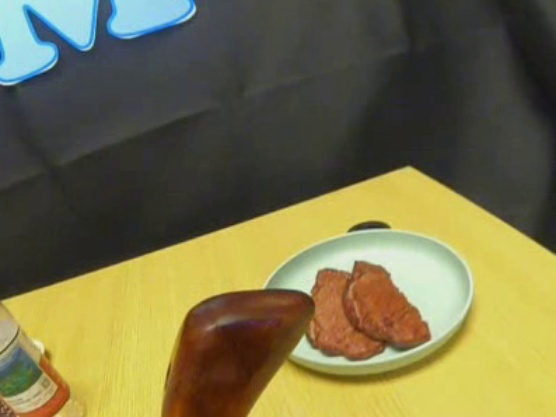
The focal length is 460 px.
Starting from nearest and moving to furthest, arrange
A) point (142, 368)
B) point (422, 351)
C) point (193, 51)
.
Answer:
1. point (422, 351)
2. point (142, 368)
3. point (193, 51)

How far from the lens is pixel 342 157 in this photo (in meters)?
0.741

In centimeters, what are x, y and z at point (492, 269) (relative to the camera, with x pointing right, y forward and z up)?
(21.9, 41.4, -6.4)

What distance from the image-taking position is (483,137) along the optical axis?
70.2 cm

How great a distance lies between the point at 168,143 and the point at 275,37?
25.5 centimetres

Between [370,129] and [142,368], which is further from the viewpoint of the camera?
[370,129]

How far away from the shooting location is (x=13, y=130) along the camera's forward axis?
615 mm

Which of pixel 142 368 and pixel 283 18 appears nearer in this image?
pixel 142 368

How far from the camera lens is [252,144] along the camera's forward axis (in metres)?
0.706

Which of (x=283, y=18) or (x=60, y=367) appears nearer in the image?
(x=60, y=367)

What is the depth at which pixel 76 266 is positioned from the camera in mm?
709

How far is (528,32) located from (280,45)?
39.9 cm

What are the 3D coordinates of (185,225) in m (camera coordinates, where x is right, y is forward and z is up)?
(-0.150, 0.726, -0.032)

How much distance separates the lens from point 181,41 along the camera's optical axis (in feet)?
2.082

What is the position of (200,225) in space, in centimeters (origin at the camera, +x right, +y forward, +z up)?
(-12.5, 73.1, -3.2)

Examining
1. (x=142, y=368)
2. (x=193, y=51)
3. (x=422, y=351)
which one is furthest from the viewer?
(x=193, y=51)

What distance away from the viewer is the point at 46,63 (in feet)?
1.965

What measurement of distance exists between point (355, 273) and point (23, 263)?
57.1 cm

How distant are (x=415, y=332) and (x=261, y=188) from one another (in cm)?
43.4

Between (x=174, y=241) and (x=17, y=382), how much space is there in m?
0.446

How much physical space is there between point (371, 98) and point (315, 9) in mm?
188

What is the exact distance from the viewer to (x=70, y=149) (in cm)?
64.7

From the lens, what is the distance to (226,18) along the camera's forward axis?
2.092 feet
